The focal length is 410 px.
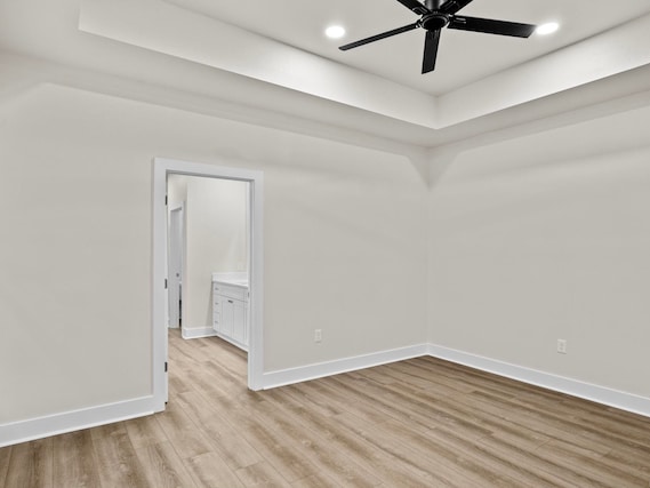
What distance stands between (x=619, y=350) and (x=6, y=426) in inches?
187

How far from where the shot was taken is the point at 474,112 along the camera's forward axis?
4211mm

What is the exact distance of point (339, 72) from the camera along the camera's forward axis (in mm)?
3785

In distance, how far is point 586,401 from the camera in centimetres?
365

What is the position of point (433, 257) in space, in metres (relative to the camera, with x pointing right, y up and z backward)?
(1.36, -0.17, -5.21)

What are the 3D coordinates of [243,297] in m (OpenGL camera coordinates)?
(-0.99, -0.66, -5.04)

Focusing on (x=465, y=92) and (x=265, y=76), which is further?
(x=465, y=92)

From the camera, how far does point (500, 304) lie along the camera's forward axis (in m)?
4.47

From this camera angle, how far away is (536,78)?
369 cm

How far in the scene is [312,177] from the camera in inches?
168

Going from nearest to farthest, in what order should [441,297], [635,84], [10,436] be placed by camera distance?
[10,436], [635,84], [441,297]

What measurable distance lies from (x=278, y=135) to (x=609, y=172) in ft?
9.86

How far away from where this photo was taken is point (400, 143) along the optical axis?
502 cm

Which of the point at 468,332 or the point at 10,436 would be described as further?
the point at 468,332

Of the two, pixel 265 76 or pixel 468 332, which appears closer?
pixel 265 76

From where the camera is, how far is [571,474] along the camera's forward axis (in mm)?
2445

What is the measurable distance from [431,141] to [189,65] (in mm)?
3012

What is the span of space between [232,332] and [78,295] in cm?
258

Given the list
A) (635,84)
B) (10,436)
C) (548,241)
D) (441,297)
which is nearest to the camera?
(10,436)

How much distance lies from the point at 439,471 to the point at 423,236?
3.17 meters

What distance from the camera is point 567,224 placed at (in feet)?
12.9

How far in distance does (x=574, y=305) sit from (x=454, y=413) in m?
1.59

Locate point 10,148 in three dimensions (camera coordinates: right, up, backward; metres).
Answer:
(-2.17, 0.66, -2.83)
